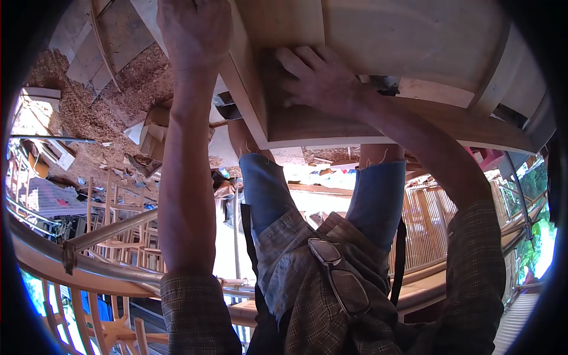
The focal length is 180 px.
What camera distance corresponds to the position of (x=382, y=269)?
0.322m

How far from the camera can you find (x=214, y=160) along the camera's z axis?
1.275m

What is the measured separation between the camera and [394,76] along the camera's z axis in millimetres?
247

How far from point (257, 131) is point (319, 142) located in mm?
92

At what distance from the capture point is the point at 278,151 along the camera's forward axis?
45.75 inches

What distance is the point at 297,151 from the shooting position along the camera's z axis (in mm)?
1143

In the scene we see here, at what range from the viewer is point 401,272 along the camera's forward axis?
29.9 centimetres

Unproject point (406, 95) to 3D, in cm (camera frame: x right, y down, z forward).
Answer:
(53.8, -38.2, 60.4)

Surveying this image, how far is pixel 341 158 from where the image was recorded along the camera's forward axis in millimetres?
1215

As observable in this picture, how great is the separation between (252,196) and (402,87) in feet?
2.477

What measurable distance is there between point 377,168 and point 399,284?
26.5cm

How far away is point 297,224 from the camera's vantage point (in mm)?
385

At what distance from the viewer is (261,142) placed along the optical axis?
0.874ft

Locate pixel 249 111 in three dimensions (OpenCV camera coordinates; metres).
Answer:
(-0.043, -0.086, 0.210)

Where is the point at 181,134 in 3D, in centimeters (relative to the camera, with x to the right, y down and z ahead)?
(-8.3, -3.7, 12.5)
